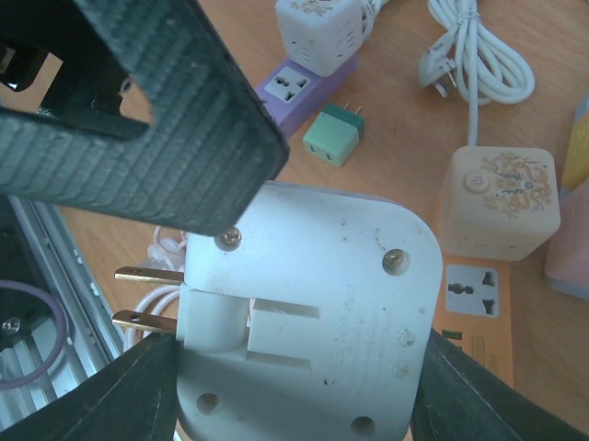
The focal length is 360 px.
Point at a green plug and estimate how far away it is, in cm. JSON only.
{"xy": [336, 130], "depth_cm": 32.2}
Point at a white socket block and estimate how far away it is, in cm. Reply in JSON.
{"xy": [500, 195], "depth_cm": 20.8}
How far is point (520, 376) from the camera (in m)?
0.249
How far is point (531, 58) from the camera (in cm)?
34.1
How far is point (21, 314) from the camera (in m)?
0.330
